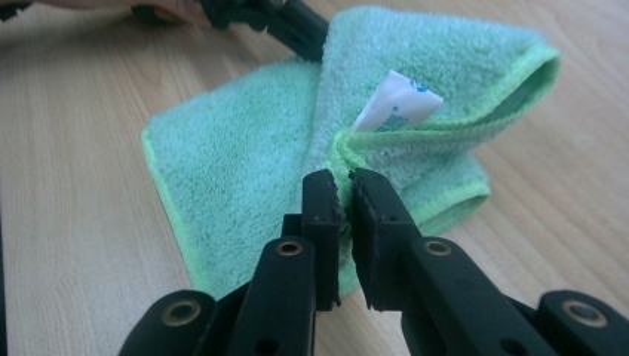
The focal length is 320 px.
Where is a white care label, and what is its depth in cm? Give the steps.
Position in the image: (396, 104)
Opposite edges: (371, 97), (414, 124)
Apparent size = √((414 - 371)² + (124 - 97)²) = 51 px
True size ≈ 1.6 cm
Distance = focal length · true size / apparent size = 320 · 1.6 / 51 = 10.0 cm
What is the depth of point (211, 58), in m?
0.210
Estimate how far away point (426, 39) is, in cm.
10.5
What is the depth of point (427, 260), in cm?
6.4
